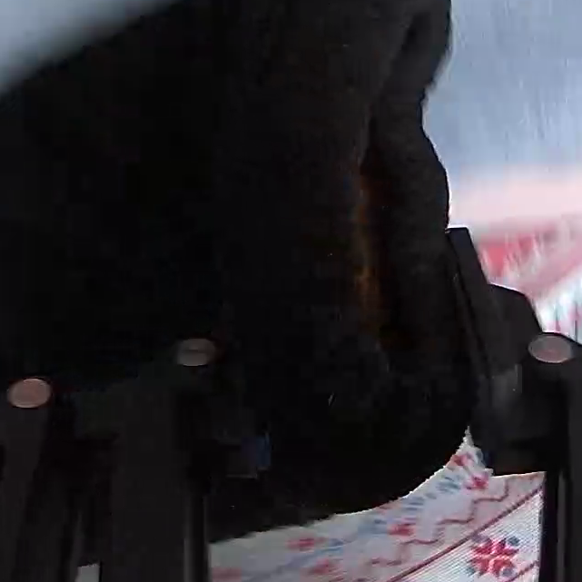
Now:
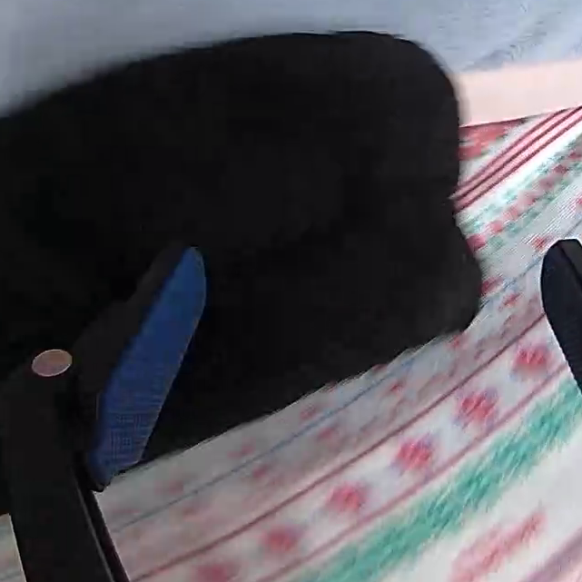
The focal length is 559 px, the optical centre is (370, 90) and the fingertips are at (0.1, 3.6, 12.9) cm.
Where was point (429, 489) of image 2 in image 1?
out of view
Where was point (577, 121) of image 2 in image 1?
out of view
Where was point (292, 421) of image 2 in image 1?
[280, 551]
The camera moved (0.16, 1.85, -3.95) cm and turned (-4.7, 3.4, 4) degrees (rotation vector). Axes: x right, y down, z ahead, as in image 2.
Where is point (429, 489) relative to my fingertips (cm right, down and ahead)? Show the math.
Match in image 1: out of view, so can't triangulate
Estimated depth ≈ 16.6 cm
Right of the camera ≈ 2.2 cm
Down from the camera ≈ 14.7 cm
From the fingertips = (right, down, depth) − fingertips = (2.2, 14.7, 16.6) − (0.1, 3.6, 12.9) = (2.1, 11.1, 3.7) cm
Between the fingers? no
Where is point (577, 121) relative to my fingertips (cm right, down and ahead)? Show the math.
Match in image 1: out of view, so can't triangulate
Estimated depth ≈ 28.1 cm
Right of the camera ≈ 10.9 cm
Down from the camera ≈ 1.6 cm
From the fingertips = (right, down, depth) − fingertips = (10.9, 1.6, 28.1) − (0.1, 3.6, 12.9) = (10.8, -2.0, 15.2) cm
Between the fingers? no
